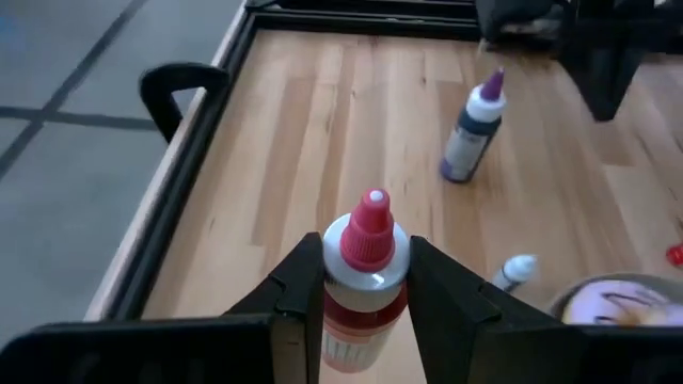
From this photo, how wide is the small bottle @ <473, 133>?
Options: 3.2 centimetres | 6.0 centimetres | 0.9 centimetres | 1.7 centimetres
3.2 centimetres
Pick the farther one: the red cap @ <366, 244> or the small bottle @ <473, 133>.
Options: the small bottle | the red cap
the small bottle
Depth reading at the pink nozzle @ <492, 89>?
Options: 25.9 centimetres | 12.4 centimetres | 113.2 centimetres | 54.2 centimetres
25.9 centimetres
